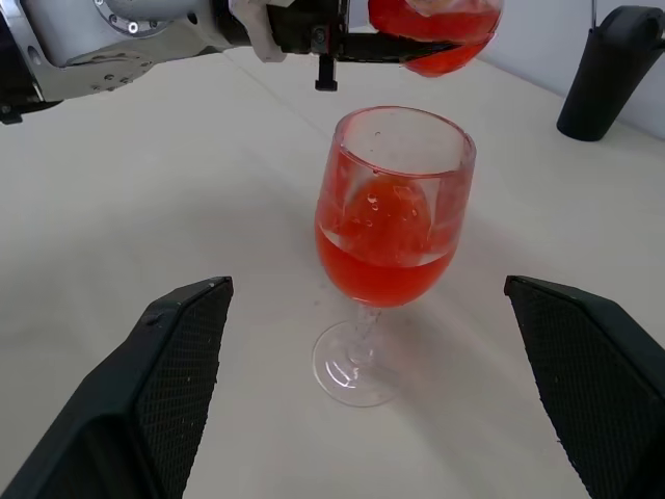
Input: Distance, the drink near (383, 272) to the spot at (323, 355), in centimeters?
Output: 13.2 cm.
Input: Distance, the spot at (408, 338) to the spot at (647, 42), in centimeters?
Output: 42.6 cm.
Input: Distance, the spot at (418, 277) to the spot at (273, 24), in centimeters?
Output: 15.3 cm.
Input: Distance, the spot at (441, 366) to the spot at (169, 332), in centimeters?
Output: 24.8 cm.
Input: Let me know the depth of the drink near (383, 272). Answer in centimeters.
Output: 17.1 cm.
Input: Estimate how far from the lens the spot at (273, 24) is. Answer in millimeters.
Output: 216 mm.
